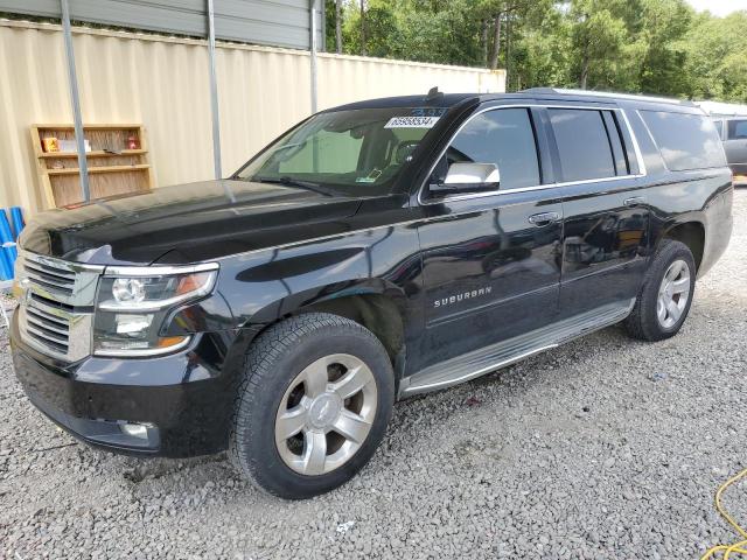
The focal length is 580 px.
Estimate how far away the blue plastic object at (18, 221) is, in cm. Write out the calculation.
Endpoints: (10, 206), (16, 239)
Physical span ~ 37.0 cm
Span in the image = sqrt((16 - 10)**2 + (239 - 206)**2) = 34 px
Depth = focal length * physical span / span in the image = 580 * 37.0 / 34 = 631.2 cm
